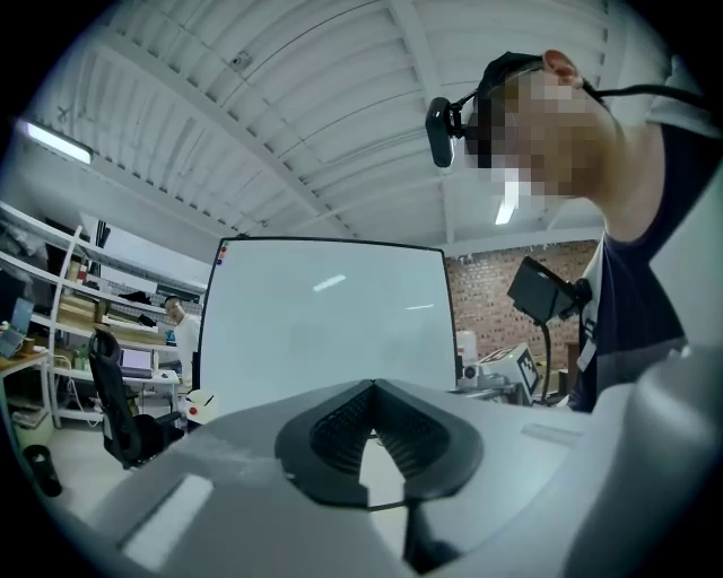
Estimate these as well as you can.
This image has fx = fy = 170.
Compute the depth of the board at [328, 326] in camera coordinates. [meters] 0.682 m
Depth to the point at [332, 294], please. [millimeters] 720 mm
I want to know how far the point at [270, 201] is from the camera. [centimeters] 182.4 cm
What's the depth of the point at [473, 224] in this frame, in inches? 86.0 in
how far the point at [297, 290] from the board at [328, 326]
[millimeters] 202 mm
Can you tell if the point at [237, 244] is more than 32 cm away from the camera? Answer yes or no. yes
